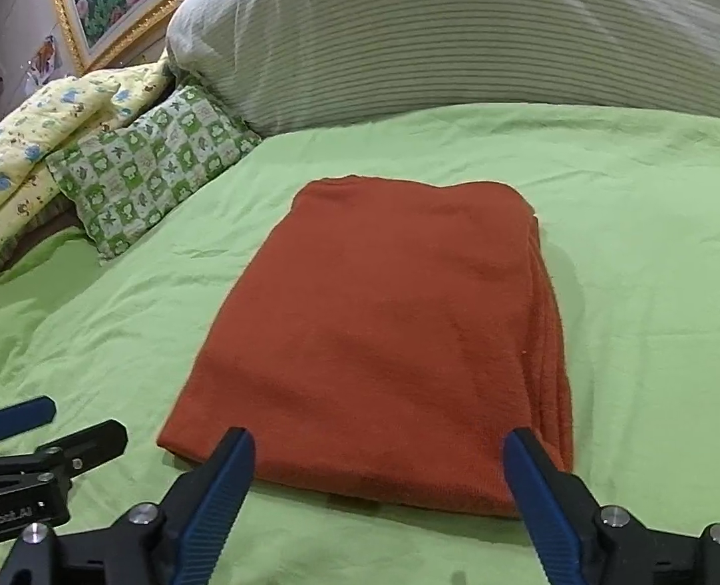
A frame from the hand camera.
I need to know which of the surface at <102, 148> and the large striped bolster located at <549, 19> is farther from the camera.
Of the surface at <102, 148> and the large striped bolster located at <549, 19>, the one sitting further away is the surface at <102, 148>.

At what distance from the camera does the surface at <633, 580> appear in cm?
The z-distance from the camera to the surface at <633, 580> is 4.5 centimetres.

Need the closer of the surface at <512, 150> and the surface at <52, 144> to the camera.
Of the surface at <512, 150> and the surface at <52, 144>, the camera is closer to the surface at <512, 150>.

